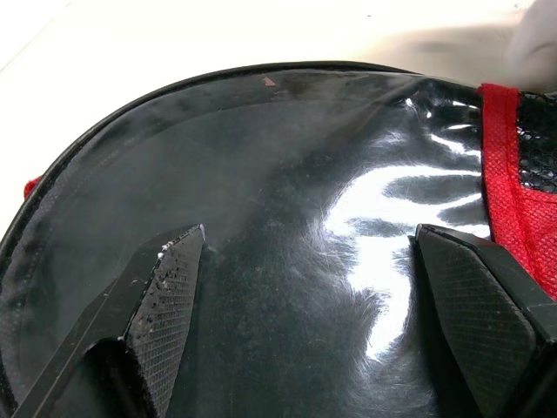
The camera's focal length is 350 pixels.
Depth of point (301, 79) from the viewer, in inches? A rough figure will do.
6 inches
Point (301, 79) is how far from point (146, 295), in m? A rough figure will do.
0.11 metres
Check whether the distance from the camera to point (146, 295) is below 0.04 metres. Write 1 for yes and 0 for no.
0
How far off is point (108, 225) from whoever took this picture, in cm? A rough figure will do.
12 centimetres
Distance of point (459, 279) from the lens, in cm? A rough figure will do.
8 centimetres
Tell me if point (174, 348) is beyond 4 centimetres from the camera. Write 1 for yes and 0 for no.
1
